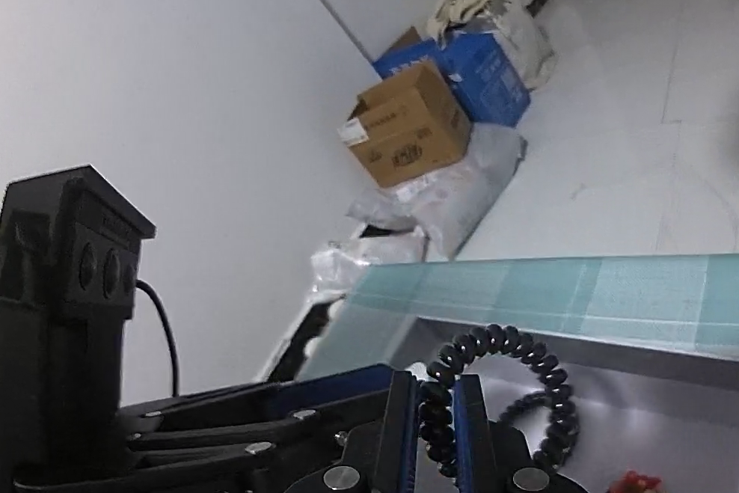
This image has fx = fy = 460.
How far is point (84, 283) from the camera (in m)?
0.111
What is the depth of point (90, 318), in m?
0.117
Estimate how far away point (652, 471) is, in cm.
18.0
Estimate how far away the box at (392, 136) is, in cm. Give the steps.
Real size ≈ 29.4 cm
Edges: (357, 158), (455, 99)
Size in pixels = √((455 − 357)² + (158 − 99)²) = 114 px
Distance from the camera = focal length × real size ÷ size in pixels = 460 × 29.4 ÷ 114 = 118.6 cm
